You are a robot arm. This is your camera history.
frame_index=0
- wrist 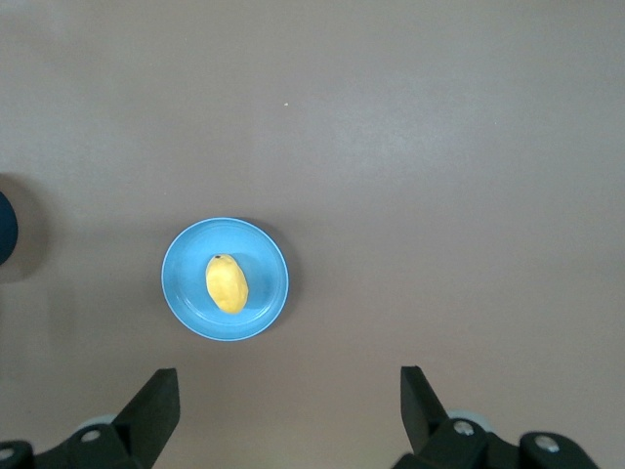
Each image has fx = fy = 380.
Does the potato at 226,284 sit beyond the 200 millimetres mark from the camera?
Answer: yes
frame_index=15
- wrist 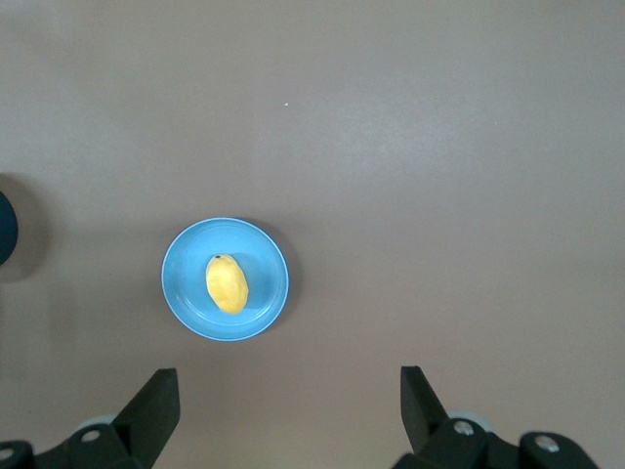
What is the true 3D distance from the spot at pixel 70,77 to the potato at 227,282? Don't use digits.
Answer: three hundred eighty-eight millimetres
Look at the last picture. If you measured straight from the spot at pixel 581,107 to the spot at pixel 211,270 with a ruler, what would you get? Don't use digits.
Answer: five hundred eighty-nine millimetres
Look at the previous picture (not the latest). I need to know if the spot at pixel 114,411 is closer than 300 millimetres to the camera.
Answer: no
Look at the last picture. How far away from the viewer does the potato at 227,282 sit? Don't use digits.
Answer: five hundred thirty-five millimetres
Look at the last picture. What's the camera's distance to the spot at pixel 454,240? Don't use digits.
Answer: five hundred eighty-five millimetres
